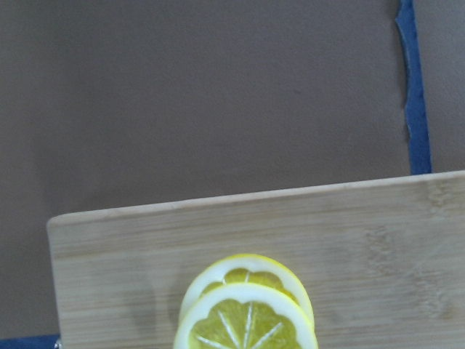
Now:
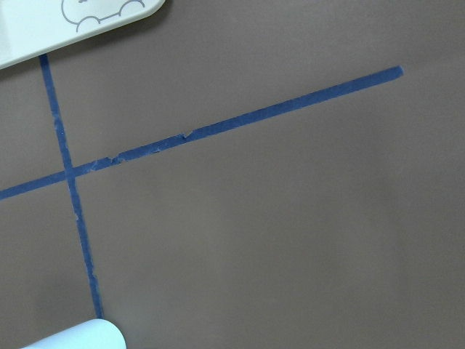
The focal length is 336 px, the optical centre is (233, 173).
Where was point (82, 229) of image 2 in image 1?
out of view
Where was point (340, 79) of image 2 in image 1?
out of view
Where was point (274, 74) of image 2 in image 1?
out of view
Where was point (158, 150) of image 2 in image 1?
out of view
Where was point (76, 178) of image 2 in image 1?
out of view
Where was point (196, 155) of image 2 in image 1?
out of view
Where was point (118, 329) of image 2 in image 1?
out of view
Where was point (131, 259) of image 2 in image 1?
out of view
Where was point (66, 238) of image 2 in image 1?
out of view
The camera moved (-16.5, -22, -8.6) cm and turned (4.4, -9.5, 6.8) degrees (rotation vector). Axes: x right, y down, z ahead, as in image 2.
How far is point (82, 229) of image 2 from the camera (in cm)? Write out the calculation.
Match in image 1: out of view, so can't triangulate
Depth ~ 34.0 cm
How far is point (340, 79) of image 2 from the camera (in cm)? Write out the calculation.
Match in image 1: out of view, so can't triangulate
Depth ~ 28.4 cm
